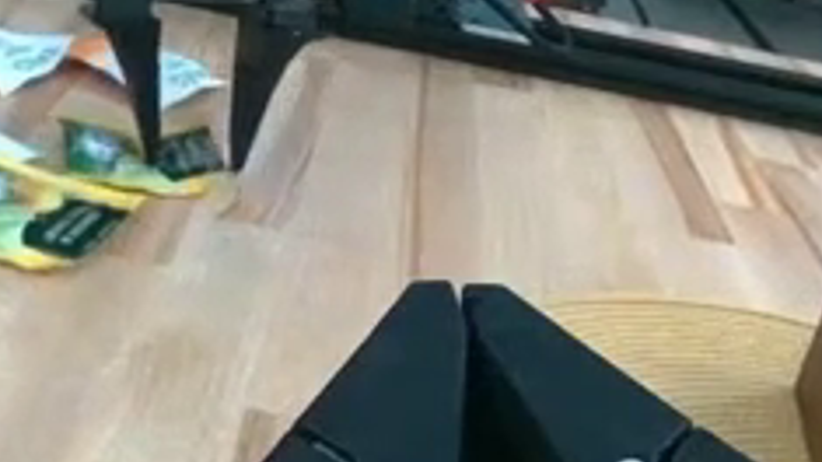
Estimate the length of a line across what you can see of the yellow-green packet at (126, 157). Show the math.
True size ≈ 7.4 cm
Edge pixels: (66, 154), (223, 163)
Size in the image = √((223 - 66)² + (163 - 154)²) = 157 px
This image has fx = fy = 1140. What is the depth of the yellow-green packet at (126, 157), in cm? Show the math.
Depth = focal length × true size / size in the image = 1140 × 7.4 / 157 = 53.7 cm
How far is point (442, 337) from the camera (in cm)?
9.1
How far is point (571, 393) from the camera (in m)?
0.081
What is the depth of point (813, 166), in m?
0.716
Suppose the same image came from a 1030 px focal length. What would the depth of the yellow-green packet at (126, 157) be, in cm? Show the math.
Depth = focal length × true size / size in the image = 1030 × 7.4 / 157 = 48.5 cm
